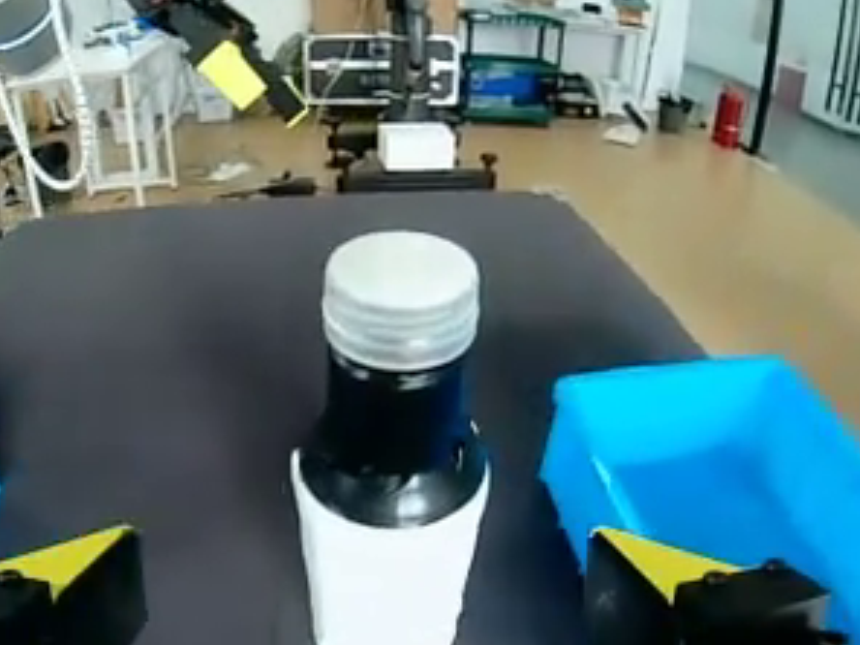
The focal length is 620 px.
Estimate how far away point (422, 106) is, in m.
2.599
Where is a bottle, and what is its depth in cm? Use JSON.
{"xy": [387, 475], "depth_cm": 17.1}
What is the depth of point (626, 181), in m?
3.070
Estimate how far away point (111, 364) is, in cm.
43.4
